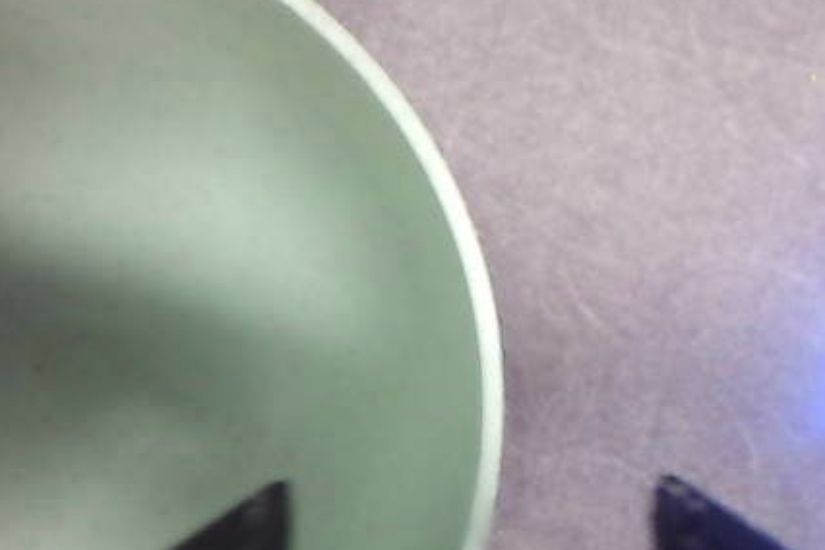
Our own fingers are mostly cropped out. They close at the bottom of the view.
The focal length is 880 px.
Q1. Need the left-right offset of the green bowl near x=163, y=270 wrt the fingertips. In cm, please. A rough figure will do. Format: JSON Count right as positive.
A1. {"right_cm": -8}

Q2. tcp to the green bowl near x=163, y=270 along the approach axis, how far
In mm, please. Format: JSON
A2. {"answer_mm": 97}

